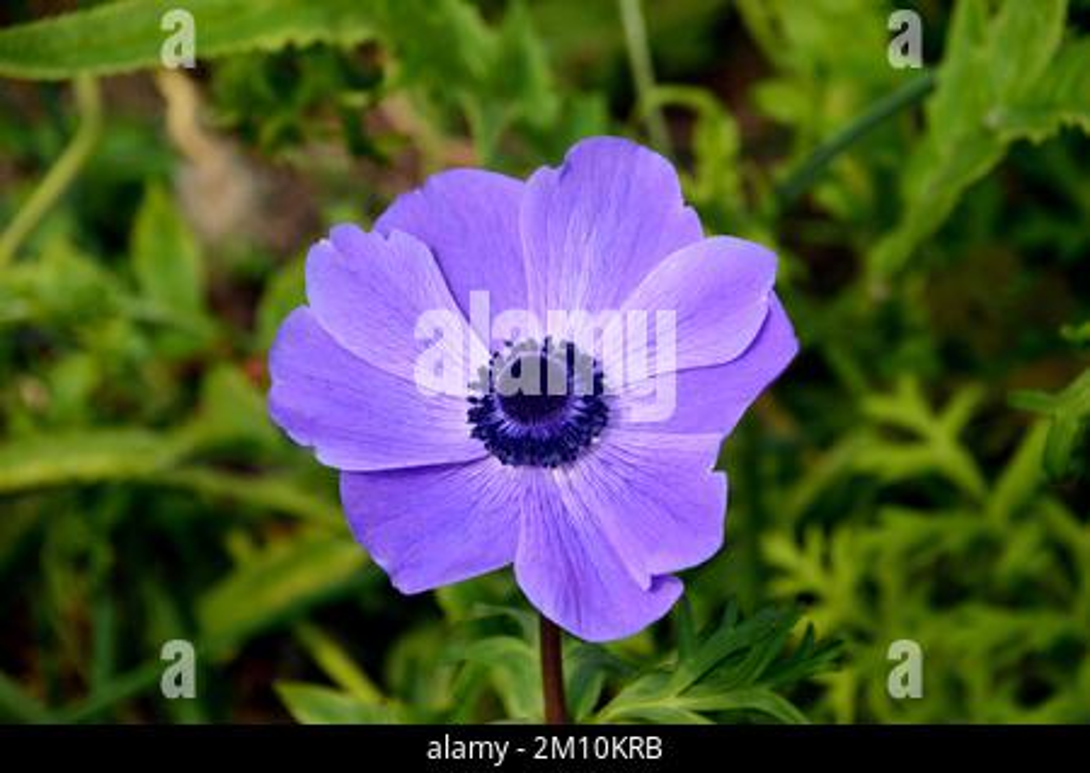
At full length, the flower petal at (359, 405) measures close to 2.9 centimeters.
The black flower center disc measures 1.7 centimeters across.
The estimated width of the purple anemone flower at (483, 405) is 6.5 centimeters.
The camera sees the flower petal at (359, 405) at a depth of 29.6 centimeters.
